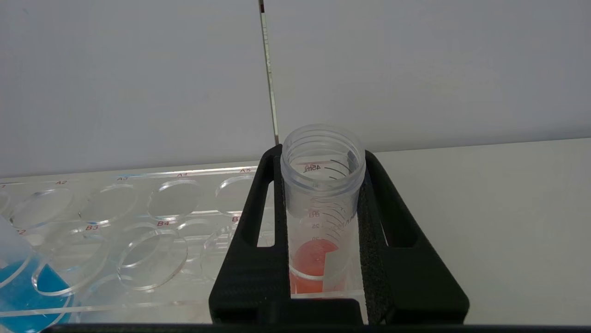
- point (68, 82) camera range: 0.256 m
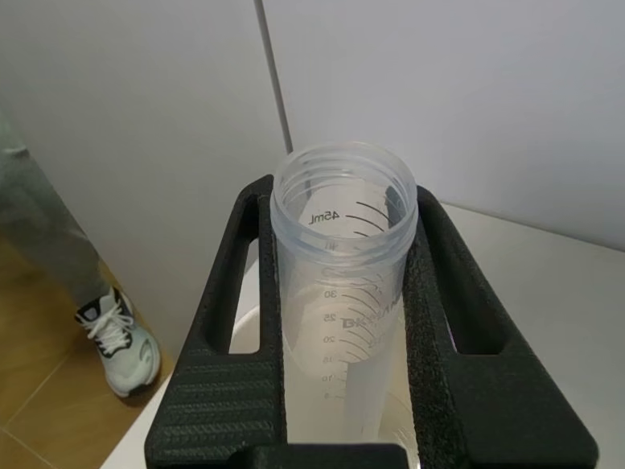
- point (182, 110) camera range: 0.422 m
